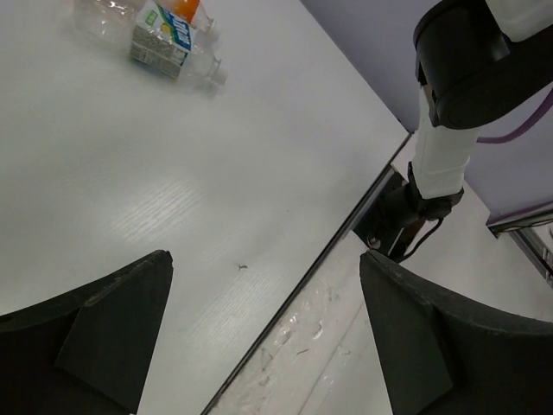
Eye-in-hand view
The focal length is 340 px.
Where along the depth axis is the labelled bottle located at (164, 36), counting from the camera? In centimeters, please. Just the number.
41.1
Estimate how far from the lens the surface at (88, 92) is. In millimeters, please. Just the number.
401
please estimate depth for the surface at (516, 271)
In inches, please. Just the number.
31.3
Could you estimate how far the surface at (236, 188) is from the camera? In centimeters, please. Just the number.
46.6
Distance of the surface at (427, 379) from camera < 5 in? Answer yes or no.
Yes
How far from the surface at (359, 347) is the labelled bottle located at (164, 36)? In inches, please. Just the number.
19.3
